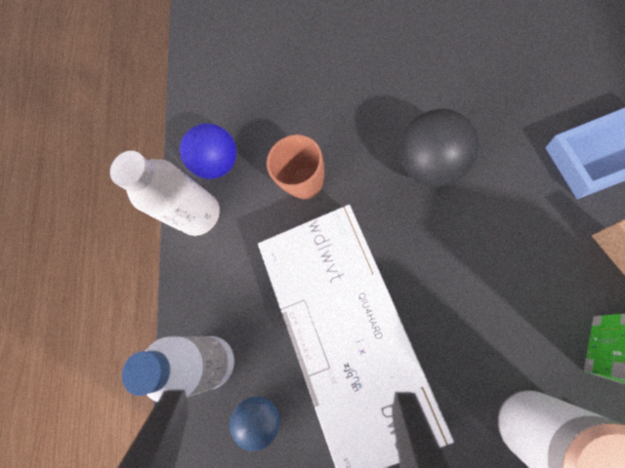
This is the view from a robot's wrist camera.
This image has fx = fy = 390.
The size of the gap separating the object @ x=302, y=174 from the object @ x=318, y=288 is 1 in.
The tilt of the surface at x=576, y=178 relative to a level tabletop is 89 degrees.
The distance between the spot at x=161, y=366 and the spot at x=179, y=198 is 6 in.
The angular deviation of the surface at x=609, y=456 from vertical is 90 degrees.
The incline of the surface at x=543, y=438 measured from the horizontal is 90 degrees.
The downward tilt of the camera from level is 72 degrees.
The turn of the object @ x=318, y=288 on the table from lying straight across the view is 69 degrees.
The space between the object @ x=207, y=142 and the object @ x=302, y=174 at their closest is 2 in.
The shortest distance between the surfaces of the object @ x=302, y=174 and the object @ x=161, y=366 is 6 in.
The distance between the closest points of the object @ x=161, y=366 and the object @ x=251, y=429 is 1 in.
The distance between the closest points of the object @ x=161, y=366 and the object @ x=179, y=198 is 4 in.
